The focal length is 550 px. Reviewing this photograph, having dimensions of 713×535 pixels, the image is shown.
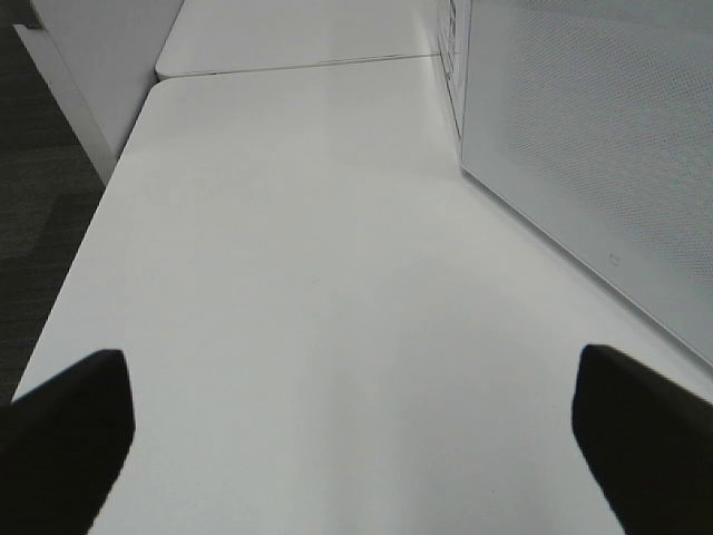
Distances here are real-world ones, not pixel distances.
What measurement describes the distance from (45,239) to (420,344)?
1.431 m

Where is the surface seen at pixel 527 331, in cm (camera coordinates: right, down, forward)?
(12.8, 6.5, 40.7)

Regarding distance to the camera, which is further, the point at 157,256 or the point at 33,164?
the point at 33,164

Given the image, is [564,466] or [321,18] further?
[321,18]

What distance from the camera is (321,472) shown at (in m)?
0.353

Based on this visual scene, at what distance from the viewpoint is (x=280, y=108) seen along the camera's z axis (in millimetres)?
640

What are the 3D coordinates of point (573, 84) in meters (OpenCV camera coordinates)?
(0.145, -0.105, 0.367)

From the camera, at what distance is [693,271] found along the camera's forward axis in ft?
1.132

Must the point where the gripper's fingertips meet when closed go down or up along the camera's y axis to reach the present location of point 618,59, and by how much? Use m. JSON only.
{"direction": "up", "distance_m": 0.140}

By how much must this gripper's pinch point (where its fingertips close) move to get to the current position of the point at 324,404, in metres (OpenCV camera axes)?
(-0.021, 0.081, 0.264)

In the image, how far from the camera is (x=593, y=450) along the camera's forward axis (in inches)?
4.50

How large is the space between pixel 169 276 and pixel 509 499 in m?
0.319

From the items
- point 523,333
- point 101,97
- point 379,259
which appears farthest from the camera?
point 101,97

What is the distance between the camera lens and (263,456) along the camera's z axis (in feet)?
1.193

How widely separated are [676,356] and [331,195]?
311 mm

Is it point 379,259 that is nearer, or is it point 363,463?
point 363,463

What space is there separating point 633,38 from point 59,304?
1.537ft

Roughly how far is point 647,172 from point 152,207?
0.432 metres

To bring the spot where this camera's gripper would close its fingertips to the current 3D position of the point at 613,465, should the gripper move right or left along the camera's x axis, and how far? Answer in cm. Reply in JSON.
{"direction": "right", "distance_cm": 5.0}

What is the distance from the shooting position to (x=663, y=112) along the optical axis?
0.315 m

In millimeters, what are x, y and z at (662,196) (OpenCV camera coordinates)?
(189, -29, 341)

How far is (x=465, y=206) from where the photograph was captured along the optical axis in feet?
1.644

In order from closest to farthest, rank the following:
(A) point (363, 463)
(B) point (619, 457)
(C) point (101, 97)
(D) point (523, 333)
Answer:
1. (B) point (619, 457)
2. (A) point (363, 463)
3. (D) point (523, 333)
4. (C) point (101, 97)

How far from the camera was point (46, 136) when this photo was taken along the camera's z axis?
1851 millimetres

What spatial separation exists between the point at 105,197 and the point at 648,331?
1.658 feet

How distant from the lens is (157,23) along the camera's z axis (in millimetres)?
750

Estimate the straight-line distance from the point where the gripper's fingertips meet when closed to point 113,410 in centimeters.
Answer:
4.9
